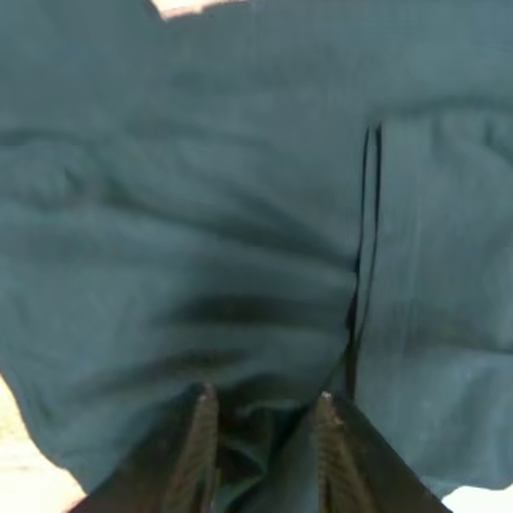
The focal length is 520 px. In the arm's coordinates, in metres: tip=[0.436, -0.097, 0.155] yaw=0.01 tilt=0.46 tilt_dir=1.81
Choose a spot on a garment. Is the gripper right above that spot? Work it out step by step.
Garment: at (391, 186)
Where the gripper would land: (303, 289)
Offset right in the picture ≈ 0.044 m
Offset up in the picture ≈ 0.055 m
Picture right, in the arm's axes = (cos(yaw), sin(yaw)) = (cos(0.01), sin(0.01)) = (1.000, 0.010)
Picture up, in the arm's axes = (-sin(yaw), cos(yaw)) = (-0.010, 1.000)
Move = offset right × picture right + offset up × picture up = 0.044 × (1.000, 0.010) + 0.055 × (-0.010, 1.000) = (0.043, 0.055) m
Goal = tip + move = (0.436, -0.097) + (0.043, 0.055) = (0.479, -0.042) m
Distance to move = √(0.043² + 0.055²) = 0.070 m
Lined up (within 0.02 m)? 0.070 ≥ 0.02, so no
